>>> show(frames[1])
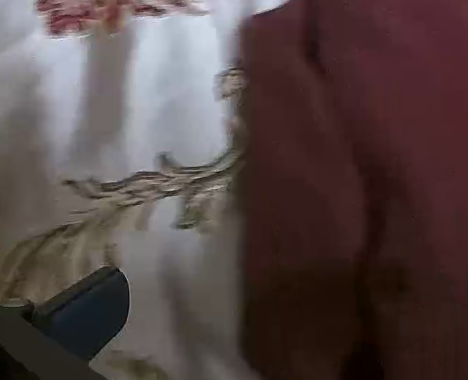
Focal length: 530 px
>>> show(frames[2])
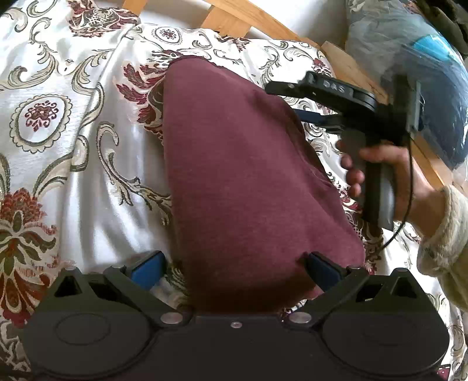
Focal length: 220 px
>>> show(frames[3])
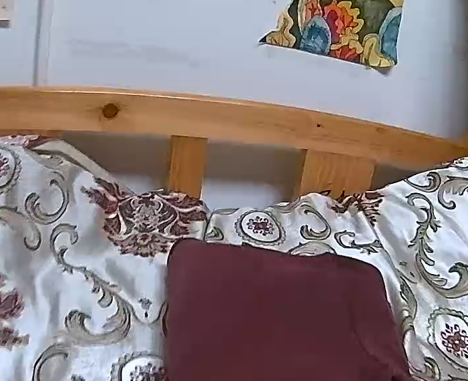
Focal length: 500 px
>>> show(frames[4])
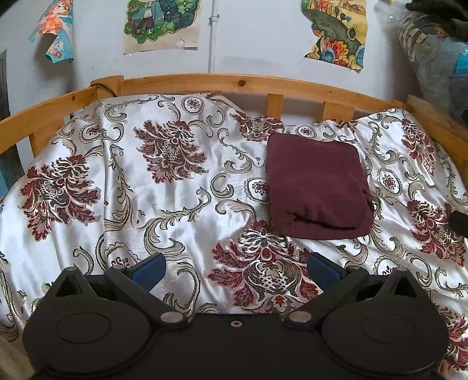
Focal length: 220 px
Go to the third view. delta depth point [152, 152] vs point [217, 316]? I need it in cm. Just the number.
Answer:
28.3
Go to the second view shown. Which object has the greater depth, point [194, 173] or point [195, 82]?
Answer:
point [195, 82]
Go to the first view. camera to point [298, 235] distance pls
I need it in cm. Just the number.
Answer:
20.2
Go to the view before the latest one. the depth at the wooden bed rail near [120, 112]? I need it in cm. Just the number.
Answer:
61.9
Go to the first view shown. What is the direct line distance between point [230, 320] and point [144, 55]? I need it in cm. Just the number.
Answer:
11.2
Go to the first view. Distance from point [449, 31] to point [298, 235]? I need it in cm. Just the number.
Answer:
14.4
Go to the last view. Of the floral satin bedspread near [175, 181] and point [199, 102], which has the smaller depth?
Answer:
floral satin bedspread near [175, 181]
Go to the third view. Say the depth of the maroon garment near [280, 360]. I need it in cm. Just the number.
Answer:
34.4
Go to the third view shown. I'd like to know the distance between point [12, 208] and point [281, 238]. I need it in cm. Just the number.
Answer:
31.4
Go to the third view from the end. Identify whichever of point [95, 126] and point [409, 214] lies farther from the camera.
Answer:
point [409, 214]
